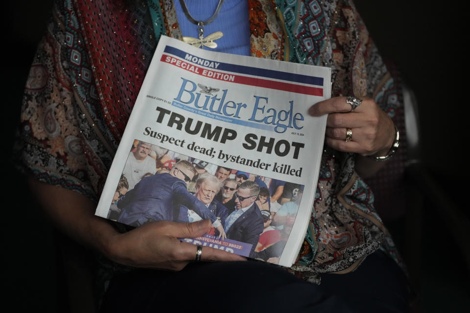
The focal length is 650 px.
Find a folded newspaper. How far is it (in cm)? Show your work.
Location: (223, 149)
Edge pixels: (119, 145), (320, 155)
Size in the image = sqrt((320 - 119)^2 + (155 - 145)^2) = 201 px
True size: about 30.1 cm
Depth = focal length * true size / size in the image = 650 * 30.1 / 201 = 97.3 cm
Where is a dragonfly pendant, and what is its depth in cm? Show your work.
Location: (204, 40)
Edge pixels: (183, 41), (223, 34)
Size in the image = sqrt((223 - 183)^2 + (41 - 34)^2) = 41 px
True size: about 6.7 cm
Depth = focal length * true size / size in the image = 650 * 6.7 / 41 = 106.2 cm
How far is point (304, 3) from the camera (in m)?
1.11
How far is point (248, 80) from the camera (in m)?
1.00
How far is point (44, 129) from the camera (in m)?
1.09
